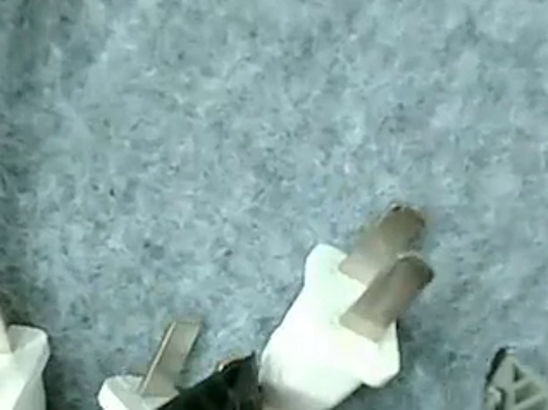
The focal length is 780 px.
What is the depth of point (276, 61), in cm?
11.1
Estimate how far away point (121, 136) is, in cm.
11.5
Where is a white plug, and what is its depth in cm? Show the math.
Pixel: (328, 343)
Edge pixels: (290, 306), (398, 357)
Apparent size = sqrt((398 - 290)^2 + (357 - 306)^2) = 119 px
Physical size ≈ 1.9 cm
Distance = focal length * physical size / apparent size = 780 * 1.9 / 119 = 12.5 cm
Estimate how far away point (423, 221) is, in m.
0.121
